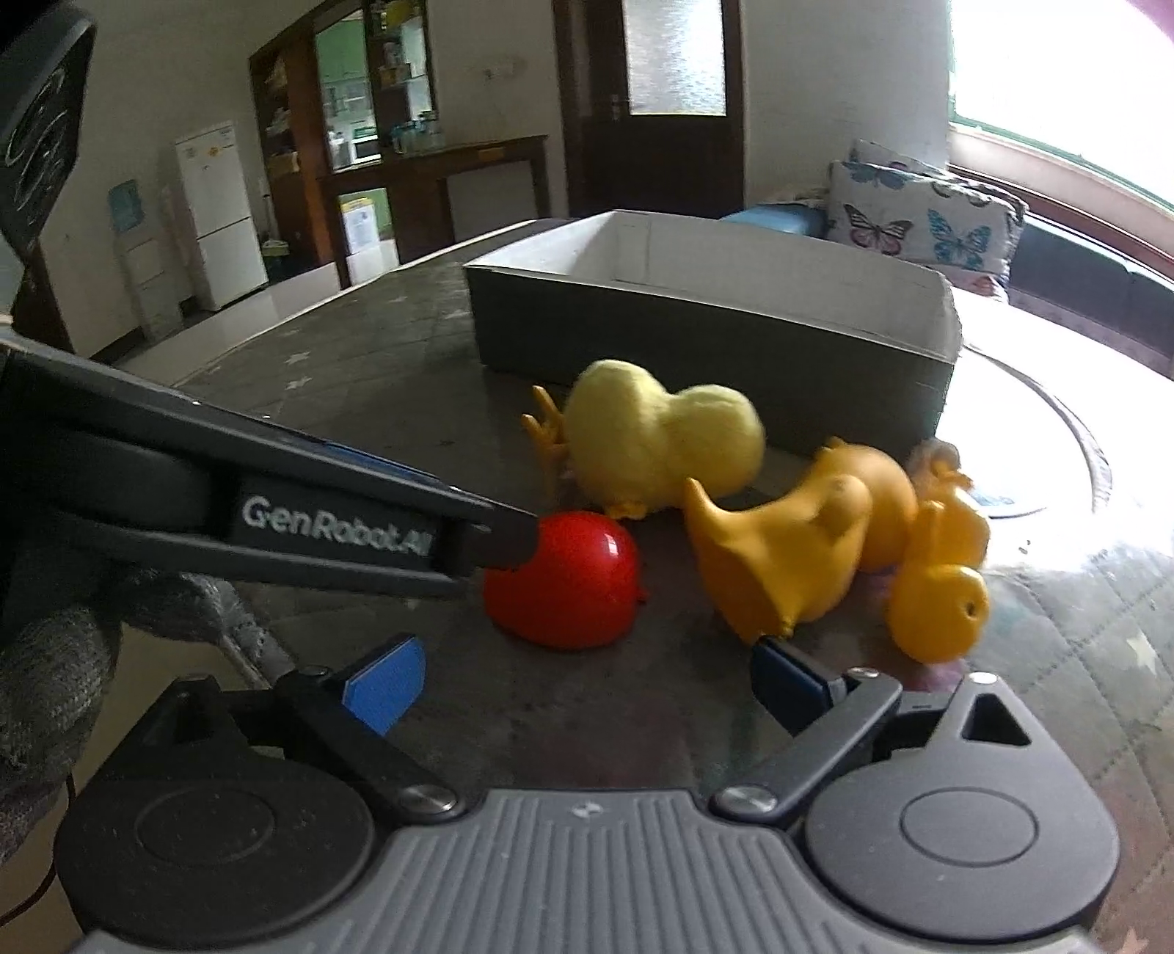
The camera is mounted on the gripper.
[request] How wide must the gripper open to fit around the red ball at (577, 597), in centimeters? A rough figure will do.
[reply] 6 centimetres.
